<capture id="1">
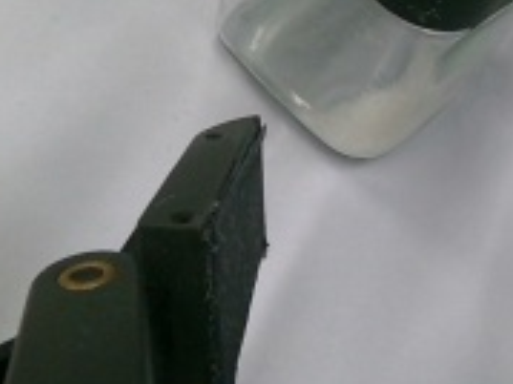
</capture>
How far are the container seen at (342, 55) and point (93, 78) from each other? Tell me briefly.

Roughly 7.5 cm in a straight line.

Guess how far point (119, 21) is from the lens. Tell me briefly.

It's roughly 19.8 cm from the lens.

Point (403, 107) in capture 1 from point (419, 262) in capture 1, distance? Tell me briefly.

Roughly 4.6 cm.

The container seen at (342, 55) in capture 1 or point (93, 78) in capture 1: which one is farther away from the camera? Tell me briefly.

Point (93, 78) in capture 1 is deeper.

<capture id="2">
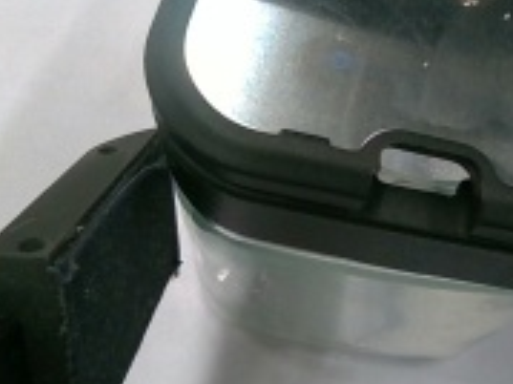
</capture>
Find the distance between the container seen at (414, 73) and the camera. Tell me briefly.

I'd estimate 7.8 cm.

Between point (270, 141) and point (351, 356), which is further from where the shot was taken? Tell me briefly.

It's point (351, 356).

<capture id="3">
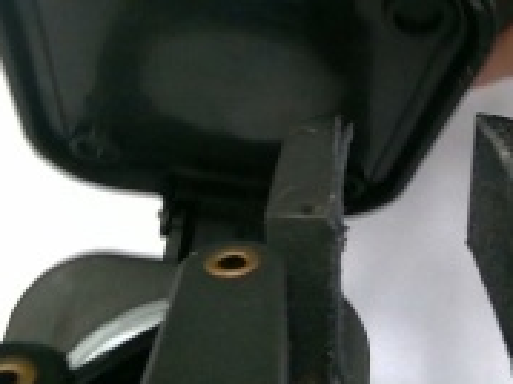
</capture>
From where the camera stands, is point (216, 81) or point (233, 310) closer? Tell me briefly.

Pretty sure it's point (233, 310).

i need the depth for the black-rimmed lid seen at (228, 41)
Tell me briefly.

Roughly 9.4 cm from the viewpoint.

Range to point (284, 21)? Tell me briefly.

8.9 cm, roughly.

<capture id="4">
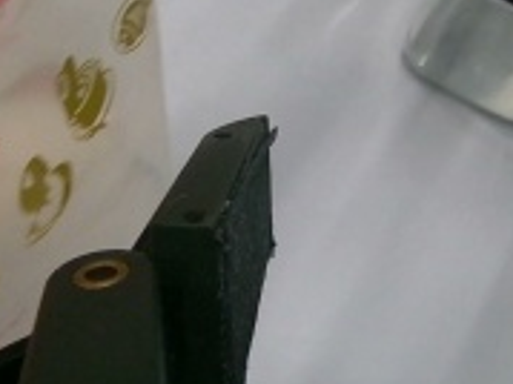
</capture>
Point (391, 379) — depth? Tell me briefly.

Somewhere near 22.9 cm.

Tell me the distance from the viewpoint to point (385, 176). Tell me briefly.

Approximately 26.2 cm.

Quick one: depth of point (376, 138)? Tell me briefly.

Maybe 26.8 cm.

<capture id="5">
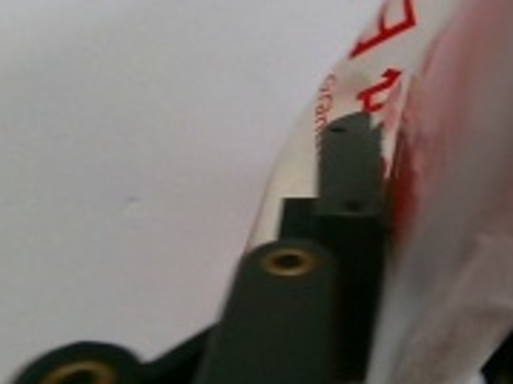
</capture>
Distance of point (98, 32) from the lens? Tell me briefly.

Maybe 24.7 cm.

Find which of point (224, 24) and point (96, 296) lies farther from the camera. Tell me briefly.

The more distant is point (224, 24).

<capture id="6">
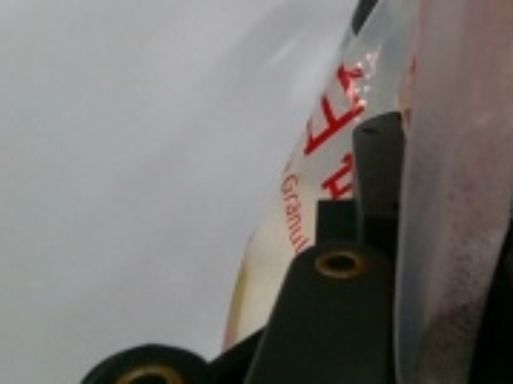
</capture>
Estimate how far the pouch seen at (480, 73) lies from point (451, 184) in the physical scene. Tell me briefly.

About 1.3 cm apart.

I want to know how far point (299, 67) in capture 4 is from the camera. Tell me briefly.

I'd estimate 27.9 cm.

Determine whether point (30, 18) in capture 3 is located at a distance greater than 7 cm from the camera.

Yes

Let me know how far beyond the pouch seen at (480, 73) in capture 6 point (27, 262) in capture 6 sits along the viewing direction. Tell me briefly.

Point (27, 262) in capture 6 is 23.3 cm farther back.

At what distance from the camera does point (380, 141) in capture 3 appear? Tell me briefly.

The camera is 10.9 cm from point (380, 141) in capture 3.

